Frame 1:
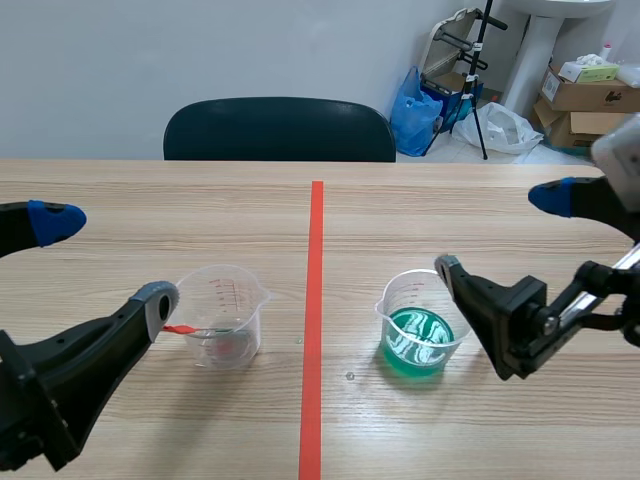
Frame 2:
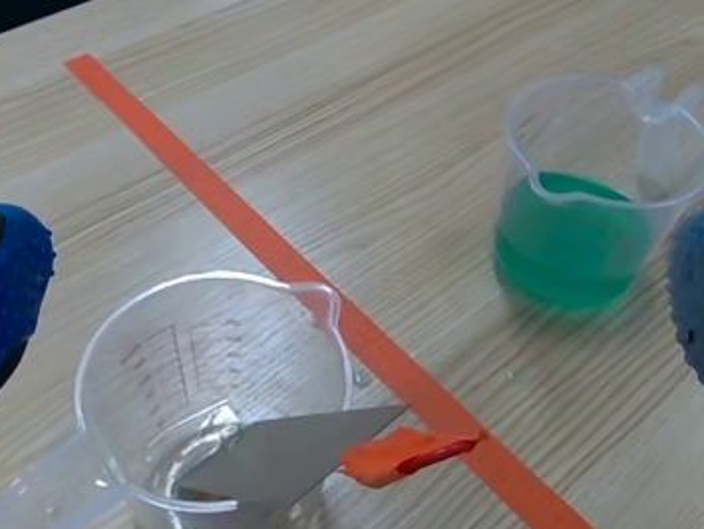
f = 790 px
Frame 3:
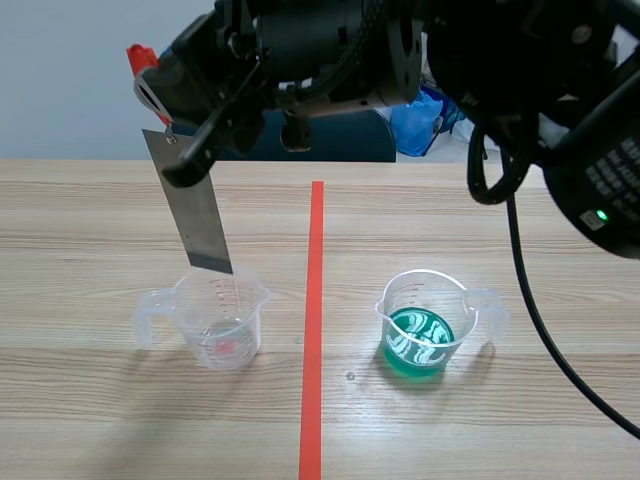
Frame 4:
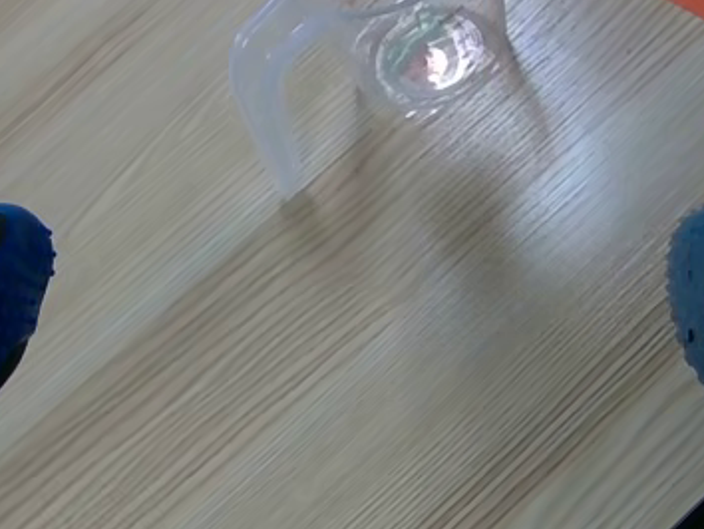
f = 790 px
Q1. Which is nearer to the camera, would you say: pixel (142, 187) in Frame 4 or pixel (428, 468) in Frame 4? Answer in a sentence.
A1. Pixel (428, 468) in Frame 4 is nearer the lens.

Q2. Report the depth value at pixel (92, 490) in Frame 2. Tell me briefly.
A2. About 0.244 m.

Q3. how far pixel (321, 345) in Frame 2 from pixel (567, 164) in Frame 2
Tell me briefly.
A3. Roughly 0.209 m in a straight line.

